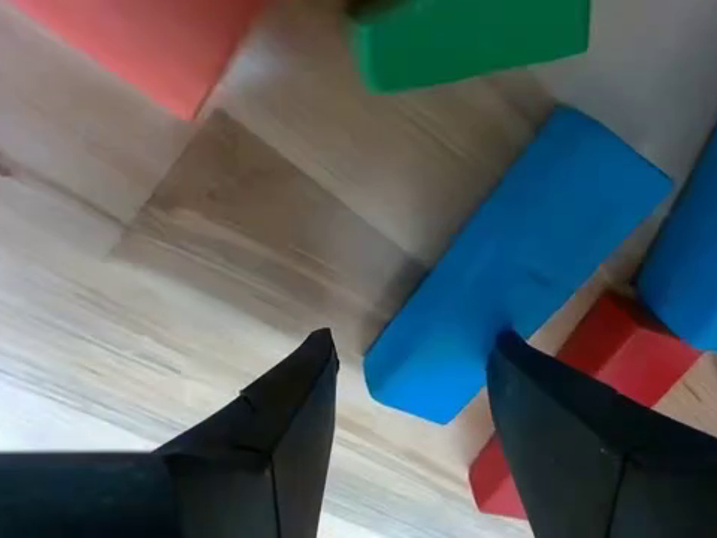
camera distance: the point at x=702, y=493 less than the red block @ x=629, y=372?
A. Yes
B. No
A
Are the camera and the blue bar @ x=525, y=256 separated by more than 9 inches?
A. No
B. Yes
A
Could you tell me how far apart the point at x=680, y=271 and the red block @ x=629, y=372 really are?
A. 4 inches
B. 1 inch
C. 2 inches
B
